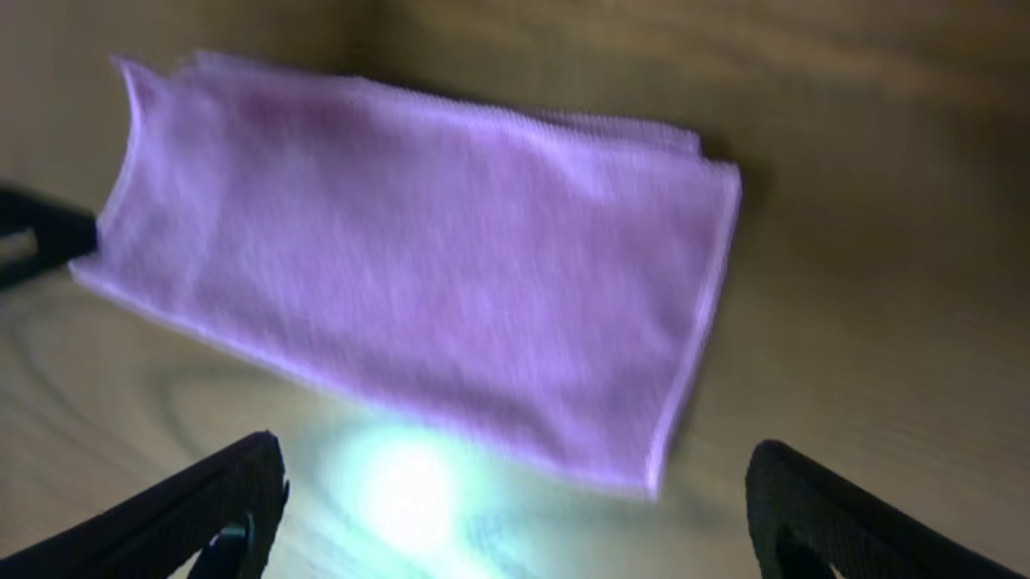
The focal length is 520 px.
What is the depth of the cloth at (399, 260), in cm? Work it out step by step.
True size ≈ 14.9 cm
Endpoints: (366, 400), (438, 97)
Size in the image = √((438 - 366)² + (400 - 97)²) = 311 px
Distance from the camera = focal length · true size / size in the image = 520 · 14.9 / 311 = 24.9 cm
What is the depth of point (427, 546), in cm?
23.6
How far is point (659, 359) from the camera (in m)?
0.220
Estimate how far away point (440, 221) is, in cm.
24.6
